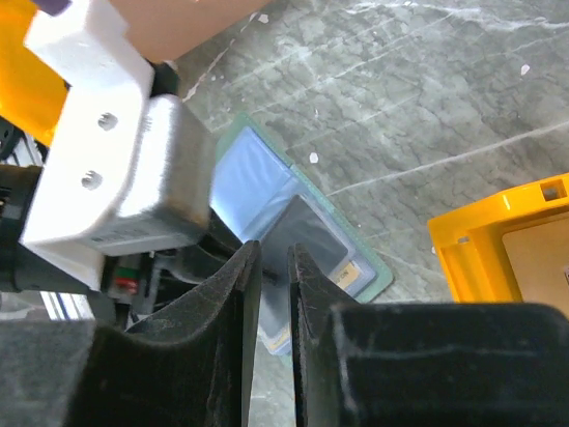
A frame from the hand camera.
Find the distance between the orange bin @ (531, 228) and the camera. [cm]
20 cm
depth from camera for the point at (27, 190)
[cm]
17 cm
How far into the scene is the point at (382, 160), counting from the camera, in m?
0.25 m
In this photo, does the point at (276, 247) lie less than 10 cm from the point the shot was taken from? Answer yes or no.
no
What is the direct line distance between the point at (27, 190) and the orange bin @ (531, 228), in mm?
232 mm
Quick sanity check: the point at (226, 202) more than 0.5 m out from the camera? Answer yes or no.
no
